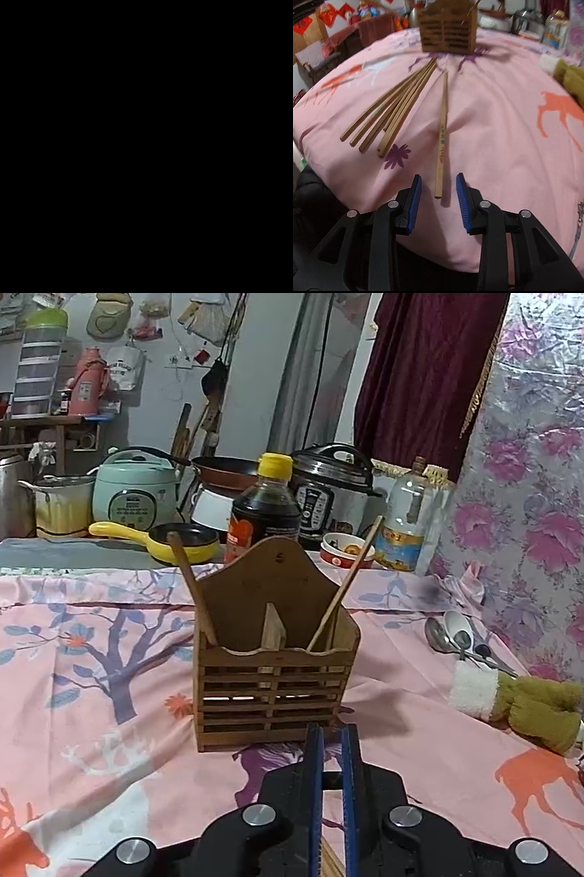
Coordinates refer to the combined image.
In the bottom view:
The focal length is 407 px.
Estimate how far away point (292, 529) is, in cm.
39.6
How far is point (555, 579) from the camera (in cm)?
64.3
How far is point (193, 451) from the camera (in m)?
2.150
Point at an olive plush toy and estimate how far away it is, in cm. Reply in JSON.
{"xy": [535, 707], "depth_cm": 46.6}
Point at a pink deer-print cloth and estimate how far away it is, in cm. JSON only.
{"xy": [34, 714], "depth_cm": 33.5}
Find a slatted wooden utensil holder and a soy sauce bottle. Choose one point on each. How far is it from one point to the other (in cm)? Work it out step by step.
Slatted wooden utensil holder: pixel (274, 660), depth ~ 35.1 cm
Soy sauce bottle: pixel (265, 509), depth ~ 38.1 cm
Gap in the image plane ~ 14.7 cm
Depth gap = 38.1 - 35.1 = 3.0 cm
Distance = sqrt(gap in the image plane**2 + depth gap**2) = sqrt(14.7**2 + 3.0**2) = 15.0 cm
